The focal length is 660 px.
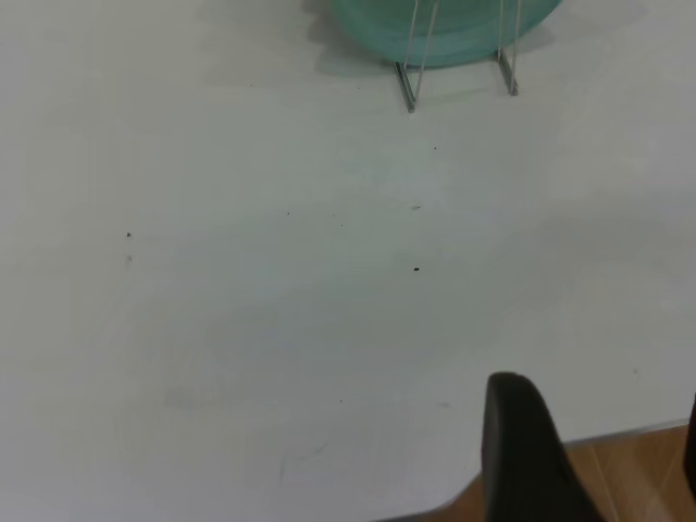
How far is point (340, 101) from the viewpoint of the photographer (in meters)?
0.549

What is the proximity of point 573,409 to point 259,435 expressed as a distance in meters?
0.202

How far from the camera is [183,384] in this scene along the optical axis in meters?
0.445

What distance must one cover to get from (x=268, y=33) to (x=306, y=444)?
0.359m

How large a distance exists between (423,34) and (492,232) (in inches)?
6.83

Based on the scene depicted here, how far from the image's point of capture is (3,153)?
535 millimetres

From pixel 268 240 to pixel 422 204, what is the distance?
0.119 metres

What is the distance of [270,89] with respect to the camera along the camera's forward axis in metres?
0.557

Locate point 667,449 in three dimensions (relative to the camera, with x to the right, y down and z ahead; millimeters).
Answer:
(193, 112, 416)

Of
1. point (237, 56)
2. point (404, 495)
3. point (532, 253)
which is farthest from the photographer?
point (237, 56)

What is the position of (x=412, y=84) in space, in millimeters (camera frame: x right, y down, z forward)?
(48, -154, 556)

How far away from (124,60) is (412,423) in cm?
39.3

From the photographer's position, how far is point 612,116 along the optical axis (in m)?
0.534

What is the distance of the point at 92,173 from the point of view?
525 mm

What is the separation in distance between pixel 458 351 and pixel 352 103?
22.7 cm

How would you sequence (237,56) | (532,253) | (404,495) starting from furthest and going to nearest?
(237,56)
(532,253)
(404,495)

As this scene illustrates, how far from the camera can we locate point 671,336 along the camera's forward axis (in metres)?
0.450

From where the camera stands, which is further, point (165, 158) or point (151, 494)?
point (165, 158)

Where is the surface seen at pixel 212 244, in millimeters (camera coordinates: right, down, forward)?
(-106, -18, 493)

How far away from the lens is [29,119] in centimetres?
55.1

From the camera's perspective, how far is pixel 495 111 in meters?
0.540

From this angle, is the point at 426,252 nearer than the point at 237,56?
Yes
